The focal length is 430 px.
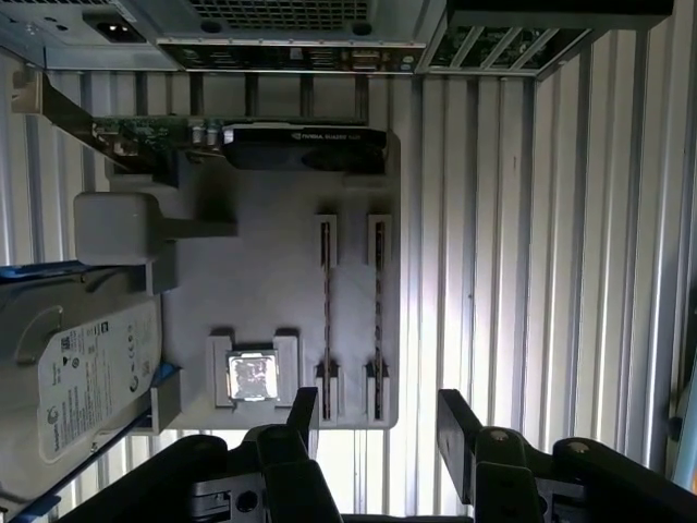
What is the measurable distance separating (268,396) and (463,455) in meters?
0.211

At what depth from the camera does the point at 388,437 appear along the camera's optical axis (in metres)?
0.325

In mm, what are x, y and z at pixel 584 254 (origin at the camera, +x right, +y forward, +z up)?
(173, 314, 9)

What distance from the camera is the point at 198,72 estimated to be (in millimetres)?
301

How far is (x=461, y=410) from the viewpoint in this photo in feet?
0.441

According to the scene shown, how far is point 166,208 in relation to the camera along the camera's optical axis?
30.2 centimetres

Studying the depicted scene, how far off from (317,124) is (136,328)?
0.169m

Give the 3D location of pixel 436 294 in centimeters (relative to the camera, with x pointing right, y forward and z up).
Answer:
(6.3, 31.5, -2.1)

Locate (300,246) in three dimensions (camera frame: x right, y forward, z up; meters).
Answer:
(-0.035, 0.304, 0.014)

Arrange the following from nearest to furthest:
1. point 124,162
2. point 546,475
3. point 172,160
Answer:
point 546,475, point 124,162, point 172,160

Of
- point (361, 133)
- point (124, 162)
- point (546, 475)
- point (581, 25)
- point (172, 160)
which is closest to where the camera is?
point (546, 475)

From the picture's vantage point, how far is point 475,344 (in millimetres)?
319

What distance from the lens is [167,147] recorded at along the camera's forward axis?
268mm

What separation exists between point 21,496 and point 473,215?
29.6cm

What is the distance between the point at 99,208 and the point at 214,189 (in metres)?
0.138

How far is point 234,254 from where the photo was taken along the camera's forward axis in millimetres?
304

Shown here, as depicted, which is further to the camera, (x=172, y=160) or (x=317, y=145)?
(x=172, y=160)

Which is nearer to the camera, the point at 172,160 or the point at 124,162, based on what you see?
the point at 124,162

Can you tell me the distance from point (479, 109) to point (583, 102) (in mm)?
75

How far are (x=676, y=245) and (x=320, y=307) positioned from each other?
267 mm

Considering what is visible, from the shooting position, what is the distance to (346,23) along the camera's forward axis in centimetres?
22.5

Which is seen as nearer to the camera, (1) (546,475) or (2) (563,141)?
(1) (546,475)

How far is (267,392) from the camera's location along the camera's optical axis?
303 mm
